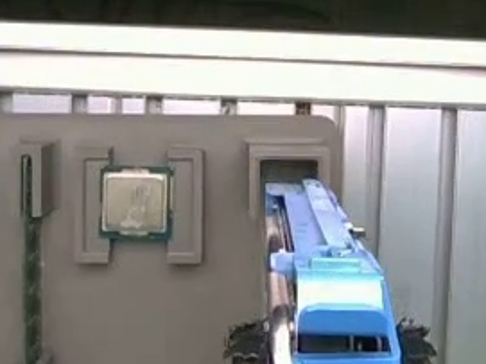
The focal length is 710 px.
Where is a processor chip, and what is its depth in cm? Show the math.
Position in the image: (138, 207)
Opposite edges: (135, 169), (135, 237)
Span in the image = 237 - 169 = 68 px
Actual span ≈ 3.5 cm
Depth = focal length · actual span / span in the image = 710 · 3.5 / 68 = 36.5 cm
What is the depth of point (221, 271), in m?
0.374
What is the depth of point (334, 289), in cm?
14.5
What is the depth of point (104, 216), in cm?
36.0
